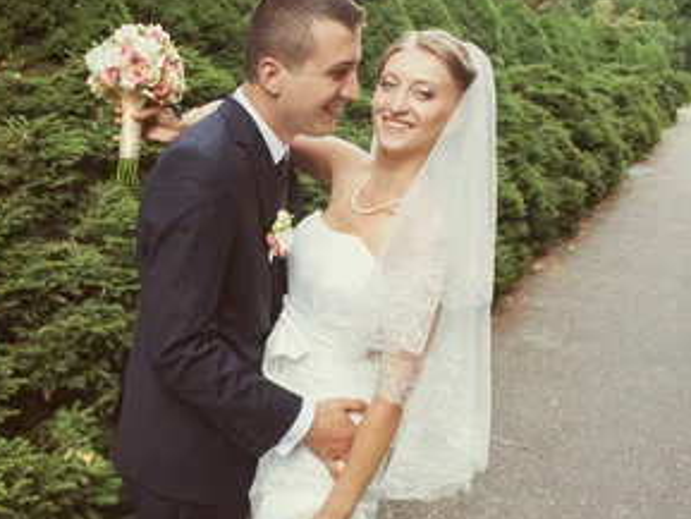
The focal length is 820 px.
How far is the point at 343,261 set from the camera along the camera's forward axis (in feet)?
7.88

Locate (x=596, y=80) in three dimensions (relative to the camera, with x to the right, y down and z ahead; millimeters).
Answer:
(5320, -3809, 18594)

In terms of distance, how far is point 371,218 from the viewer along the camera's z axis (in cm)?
251

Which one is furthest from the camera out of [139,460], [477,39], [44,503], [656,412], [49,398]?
[477,39]

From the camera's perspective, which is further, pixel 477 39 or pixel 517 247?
pixel 477 39

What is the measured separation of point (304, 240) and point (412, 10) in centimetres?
1399

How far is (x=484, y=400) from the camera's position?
2.67 m

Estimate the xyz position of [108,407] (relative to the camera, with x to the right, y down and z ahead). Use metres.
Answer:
(-1.02, 0.64, 3.43)

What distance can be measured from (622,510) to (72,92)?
414 centimetres

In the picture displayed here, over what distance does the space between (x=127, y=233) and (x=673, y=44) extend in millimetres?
67764

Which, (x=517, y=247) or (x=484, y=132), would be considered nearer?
(x=484, y=132)

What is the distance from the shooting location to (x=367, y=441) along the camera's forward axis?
224cm

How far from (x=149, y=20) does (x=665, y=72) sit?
35510mm

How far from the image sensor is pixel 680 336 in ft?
27.7

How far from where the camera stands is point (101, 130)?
175 inches

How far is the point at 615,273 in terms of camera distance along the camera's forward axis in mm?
10445

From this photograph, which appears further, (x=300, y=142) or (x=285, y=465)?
(x=300, y=142)

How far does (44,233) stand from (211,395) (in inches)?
88.5

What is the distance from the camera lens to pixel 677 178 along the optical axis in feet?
60.4

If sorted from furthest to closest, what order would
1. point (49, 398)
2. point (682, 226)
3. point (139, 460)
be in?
point (682, 226) > point (49, 398) > point (139, 460)

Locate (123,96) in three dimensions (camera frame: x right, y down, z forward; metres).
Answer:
(-0.90, -0.65, 3.29)

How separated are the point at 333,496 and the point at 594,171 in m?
11.3

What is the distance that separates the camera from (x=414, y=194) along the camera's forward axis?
7.90 feet
